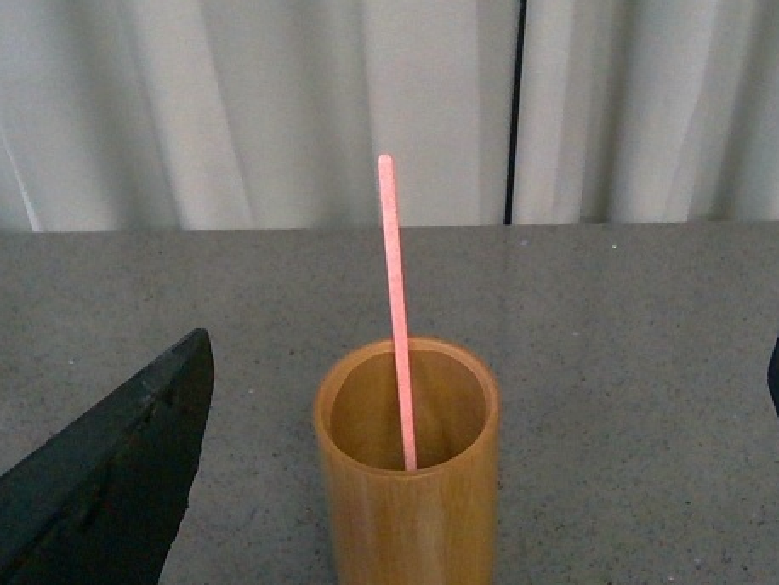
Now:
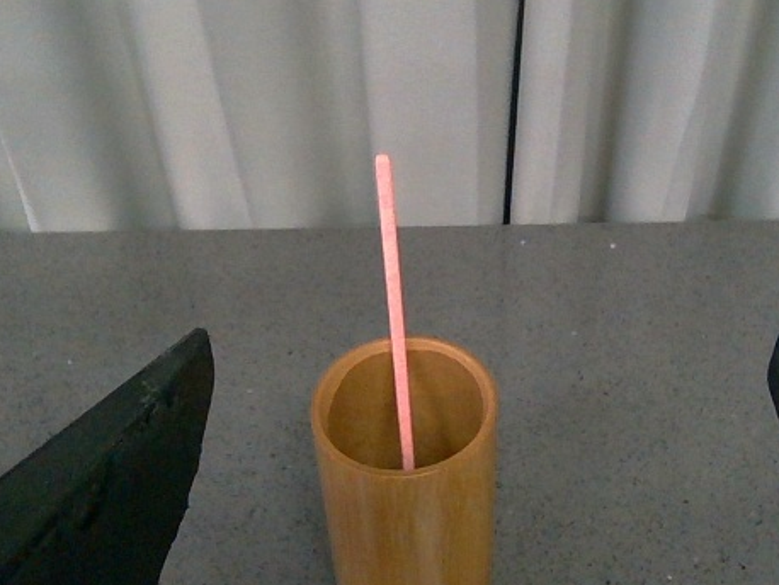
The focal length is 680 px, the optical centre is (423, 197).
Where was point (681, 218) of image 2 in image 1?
[682, 219]
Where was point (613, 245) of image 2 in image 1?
[614, 246]
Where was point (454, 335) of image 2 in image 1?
[456, 336]
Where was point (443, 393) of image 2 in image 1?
[445, 394]
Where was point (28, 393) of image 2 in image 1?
[29, 393]
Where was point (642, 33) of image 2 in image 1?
[643, 34]
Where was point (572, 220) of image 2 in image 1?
[573, 220]
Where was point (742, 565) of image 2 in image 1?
[744, 566]
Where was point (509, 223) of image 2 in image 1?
[510, 224]
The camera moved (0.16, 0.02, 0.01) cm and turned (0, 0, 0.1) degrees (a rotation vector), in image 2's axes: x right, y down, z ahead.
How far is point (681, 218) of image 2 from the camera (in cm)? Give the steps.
Match in image 1: (682, 219)
Lens distortion: small
Without the rotation = (682, 219) rotated by (0, 0, -0.1) degrees = (682, 219)
Disparity in x = 682 - 681 = 1 px, too small to triangulate
Depth ≈ 65.9 cm
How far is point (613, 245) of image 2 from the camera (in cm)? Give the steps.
Match in image 1: (614, 246)
Lens distortion: small
Without the rotation = (614, 246) rotated by (0, 0, -0.1) degrees = (614, 246)
Disparity in x = 614 - 613 = 1 px, too small to triangulate
Depth ≈ 62.3 cm
